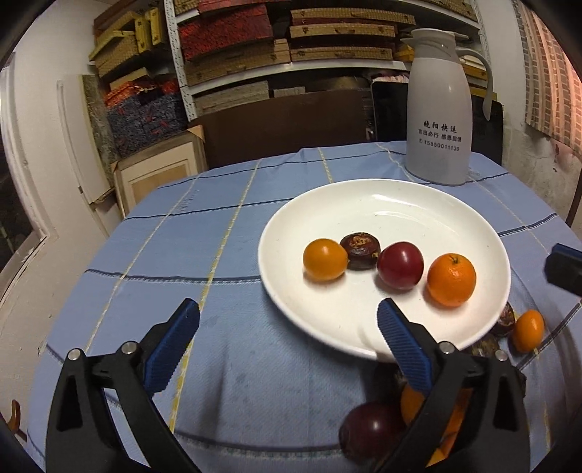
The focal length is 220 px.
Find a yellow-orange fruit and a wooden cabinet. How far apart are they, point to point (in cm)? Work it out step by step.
Yellow-orange fruit: pixel (325, 259), depth ~ 18.2 cm
Wooden cabinet: pixel (160, 175), depth ~ 104.2 cm
Difference in the image plane ~ 81.5 cm
Depth difference = 104.2 - 18.2 = 86.0 cm
Distance = sqrt(difference in the image plane**2 + depth difference**2) = sqrt(81.5**2 + 86.0**2) = 118.5 cm
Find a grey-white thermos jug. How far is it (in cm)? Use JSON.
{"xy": [438, 109], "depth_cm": 26.3}
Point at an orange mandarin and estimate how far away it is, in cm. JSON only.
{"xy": [451, 279], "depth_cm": 13.4}
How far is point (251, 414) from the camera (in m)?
0.12
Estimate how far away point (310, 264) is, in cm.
18.6
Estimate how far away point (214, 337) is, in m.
0.18
